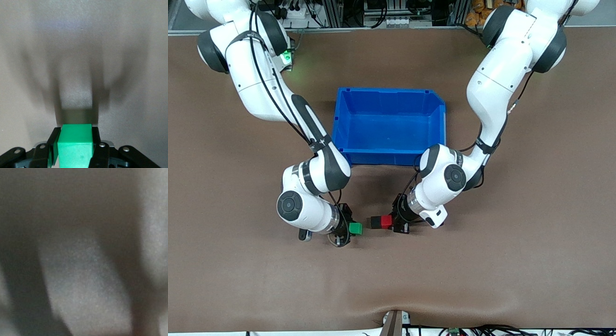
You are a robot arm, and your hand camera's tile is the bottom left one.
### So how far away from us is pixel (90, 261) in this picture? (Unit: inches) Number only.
4.6

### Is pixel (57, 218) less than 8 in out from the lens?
Yes

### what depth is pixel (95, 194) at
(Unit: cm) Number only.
10.2

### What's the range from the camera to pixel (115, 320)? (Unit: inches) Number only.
5.4

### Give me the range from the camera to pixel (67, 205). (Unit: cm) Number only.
10.4

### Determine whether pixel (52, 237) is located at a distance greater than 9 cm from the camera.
Yes

